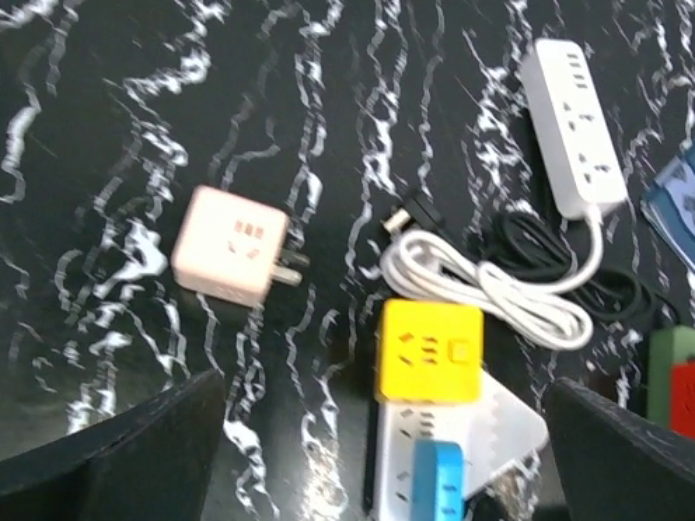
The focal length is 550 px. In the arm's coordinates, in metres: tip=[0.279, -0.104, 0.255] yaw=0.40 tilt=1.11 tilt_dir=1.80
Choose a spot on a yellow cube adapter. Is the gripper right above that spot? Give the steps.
Yellow cube adapter: pixel (432, 341)
Spot straight below the gripper: (279, 416)
Gap right in the image ≈ 0.077 m
Gap up in the image ≈ 0.043 m
Image right, in the arm's axes = (cos(yaw), sin(yaw)) = (cos(0.40), sin(0.40)) = (0.921, 0.389)
Image up, in the arm's axes = (-sin(yaw), cos(yaw)) = (-0.389, 0.921)
Move = gap right × image right + gap up × image up = 0.077 × (0.921, 0.389) + 0.043 × (-0.389, 0.921) = (0.054, 0.070) m
Goal = tip + move = (0.279, -0.104) + (0.054, 0.070) = (0.333, -0.034) m
Distance to move = √(0.054² + 0.070²) = 0.088 m
Lined up (within 0.02 m)? 0.088 ≥ 0.02, so no
